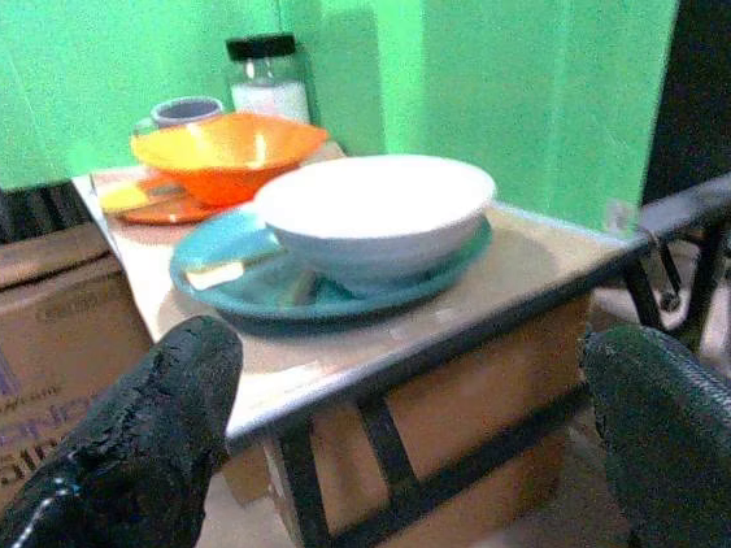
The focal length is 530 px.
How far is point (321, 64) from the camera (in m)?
0.67
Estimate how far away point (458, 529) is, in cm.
83.1
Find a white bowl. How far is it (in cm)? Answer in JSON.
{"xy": [373, 221], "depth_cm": 39.6}
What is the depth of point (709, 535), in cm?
6.6
